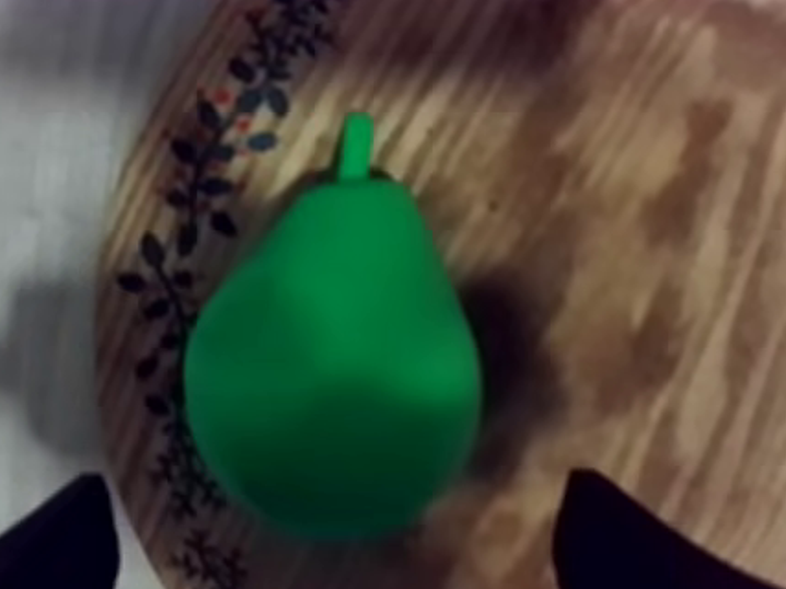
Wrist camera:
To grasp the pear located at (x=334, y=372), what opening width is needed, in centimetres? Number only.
6.1
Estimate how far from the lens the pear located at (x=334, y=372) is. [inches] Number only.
5.2
